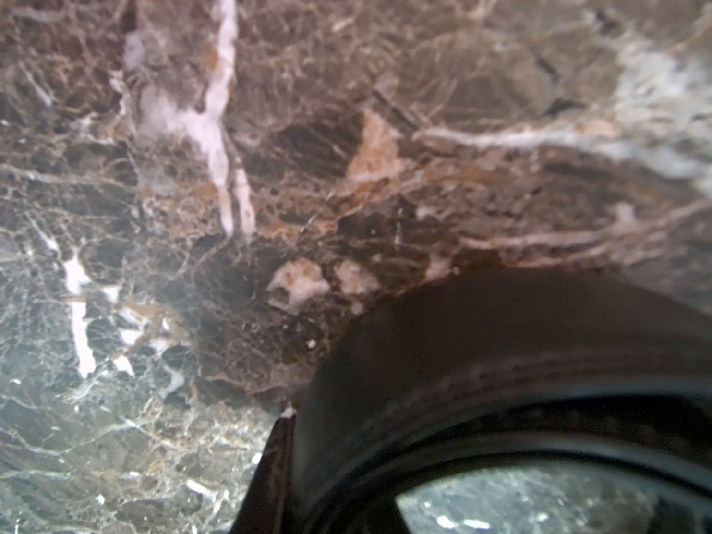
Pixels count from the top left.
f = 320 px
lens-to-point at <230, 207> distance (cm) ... 7.1
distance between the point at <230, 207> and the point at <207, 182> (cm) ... 0.7
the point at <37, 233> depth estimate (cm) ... 7.5
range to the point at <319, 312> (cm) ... 7.9
